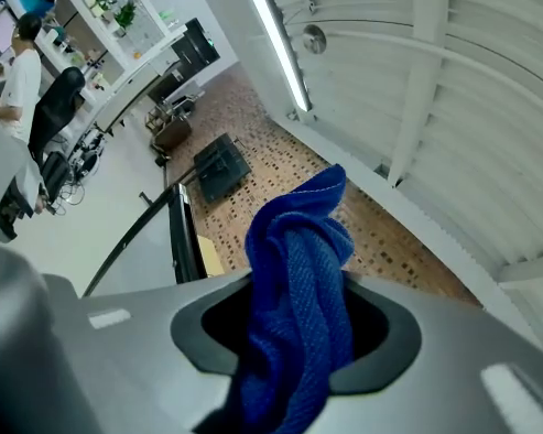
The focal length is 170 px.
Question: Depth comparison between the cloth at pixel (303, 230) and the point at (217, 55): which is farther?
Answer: Looks like the point at (217, 55).

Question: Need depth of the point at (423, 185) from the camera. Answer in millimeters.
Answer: Roughly 1182 millimeters.

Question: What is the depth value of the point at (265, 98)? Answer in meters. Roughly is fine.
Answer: 2.13 meters, roughly.

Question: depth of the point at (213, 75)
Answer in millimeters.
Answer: The camera is 4333 millimeters from the point at (213, 75).

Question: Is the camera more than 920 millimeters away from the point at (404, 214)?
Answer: yes

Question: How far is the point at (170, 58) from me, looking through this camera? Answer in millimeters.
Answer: 1776 millimeters.

